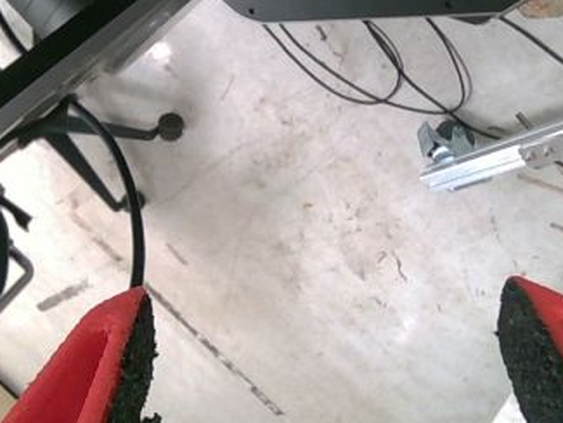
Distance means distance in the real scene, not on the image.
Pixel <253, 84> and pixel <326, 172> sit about 0.9 feet from each other.
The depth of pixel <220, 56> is 4.8 feet.
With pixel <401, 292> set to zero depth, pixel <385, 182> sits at -0.7 feet.
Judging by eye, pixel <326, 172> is 5.0 feet from the camera.
